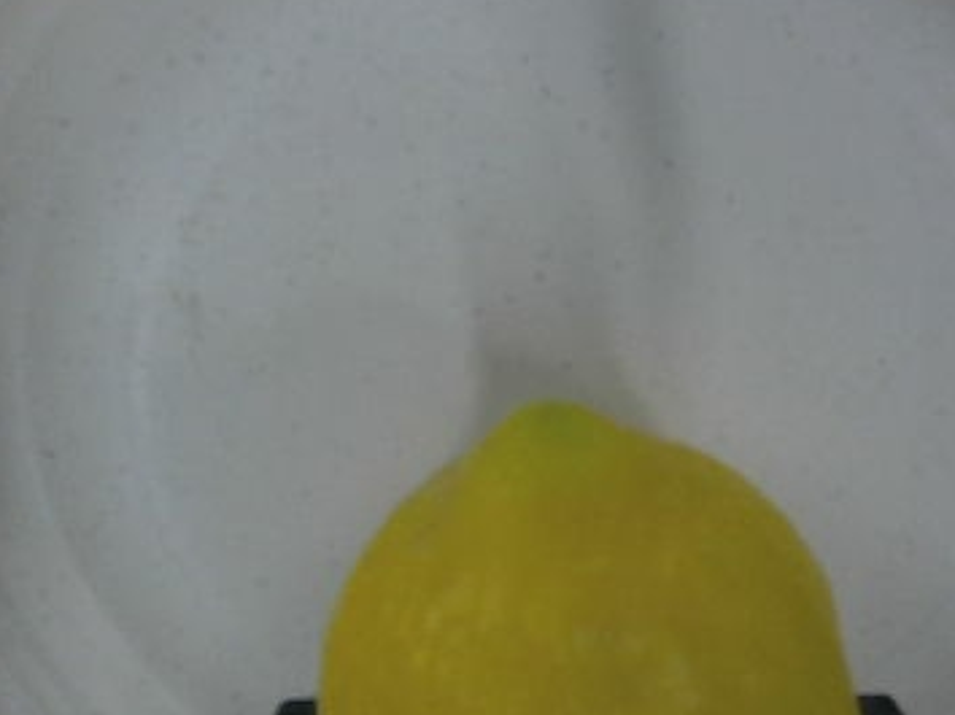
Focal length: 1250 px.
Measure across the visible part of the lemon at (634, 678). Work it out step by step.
True span ≈ 5.4 cm
Endpoints: (322, 678), (848, 678)
Span in pixels = 848 - 322 = 526 px
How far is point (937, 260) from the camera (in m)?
0.157
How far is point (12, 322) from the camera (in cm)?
15.6
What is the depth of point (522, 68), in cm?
14.9
